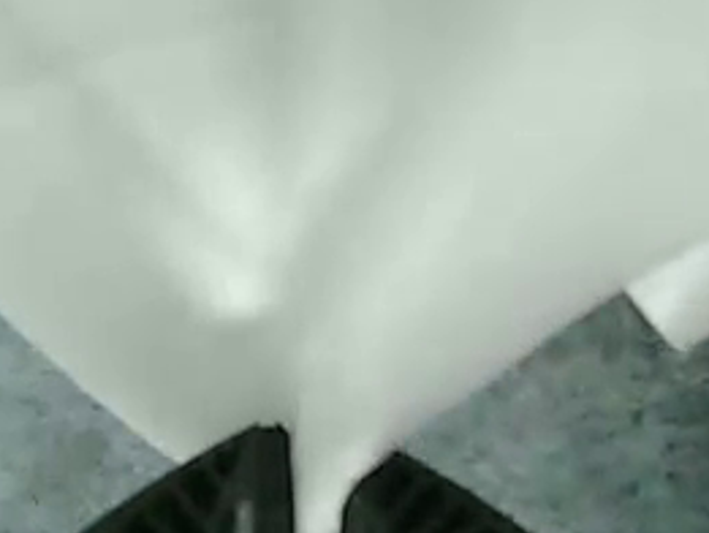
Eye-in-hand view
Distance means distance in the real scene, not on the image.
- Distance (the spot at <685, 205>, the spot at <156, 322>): 2.2 inches
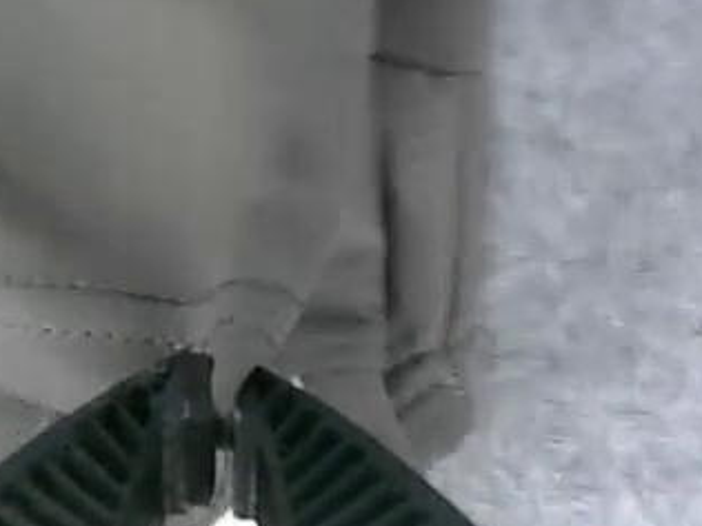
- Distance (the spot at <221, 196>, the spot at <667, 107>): 2.9 inches
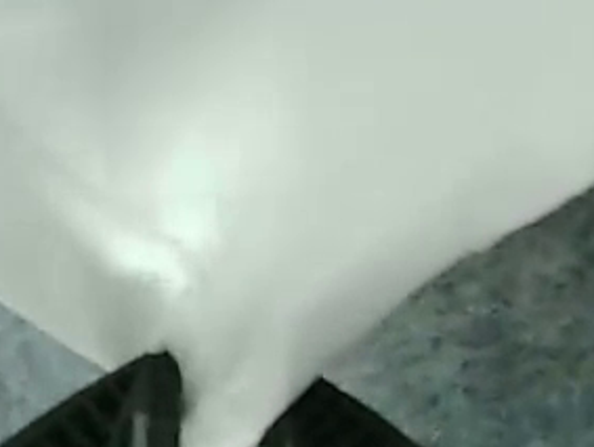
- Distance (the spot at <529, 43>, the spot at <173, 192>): 1.8 inches
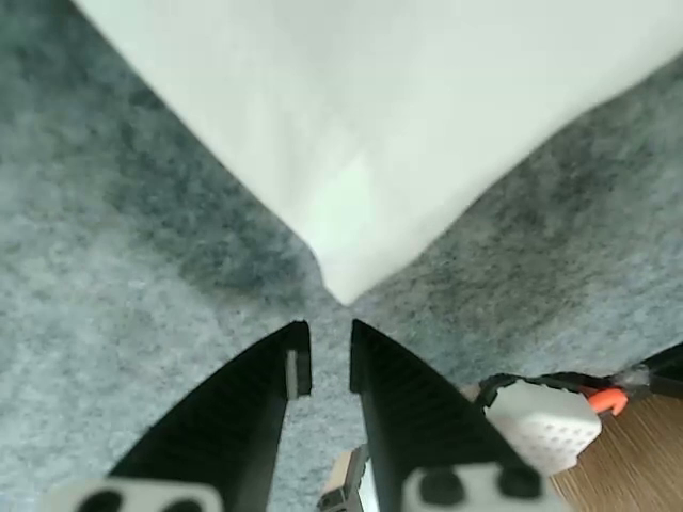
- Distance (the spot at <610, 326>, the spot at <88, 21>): 7.3 inches
